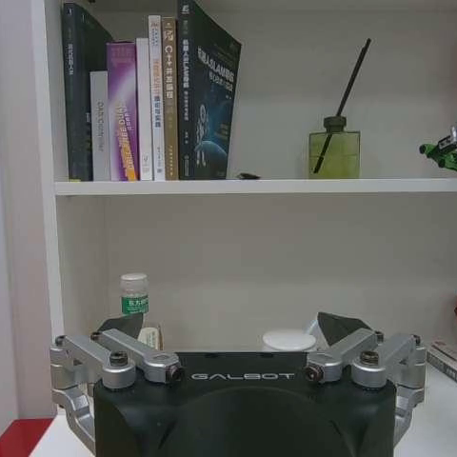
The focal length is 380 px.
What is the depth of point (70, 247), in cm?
57.6
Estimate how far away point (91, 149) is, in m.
0.587
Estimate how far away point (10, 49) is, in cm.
72.9
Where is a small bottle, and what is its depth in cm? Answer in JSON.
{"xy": [338, 164], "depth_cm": 68.9}
